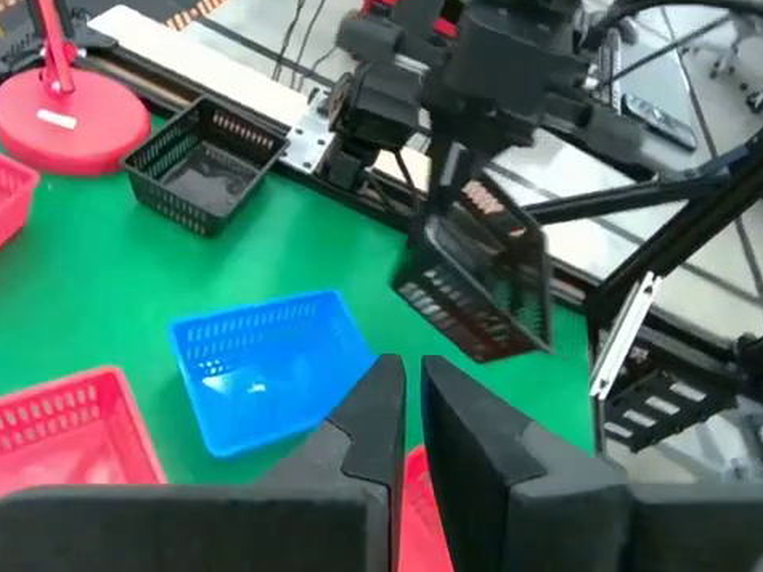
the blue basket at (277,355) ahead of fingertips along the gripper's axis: 32.5 centimeters.
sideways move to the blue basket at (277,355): 8.7 centimeters to the left.
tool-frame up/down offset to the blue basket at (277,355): 16.2 centimeters down.
